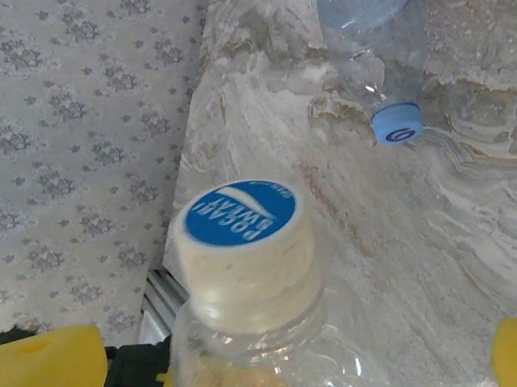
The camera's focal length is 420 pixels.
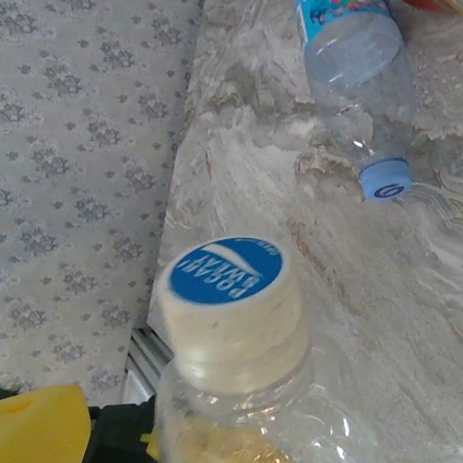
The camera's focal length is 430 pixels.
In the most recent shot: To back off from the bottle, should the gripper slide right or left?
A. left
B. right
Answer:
A.
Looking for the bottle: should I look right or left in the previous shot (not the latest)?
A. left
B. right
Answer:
B.
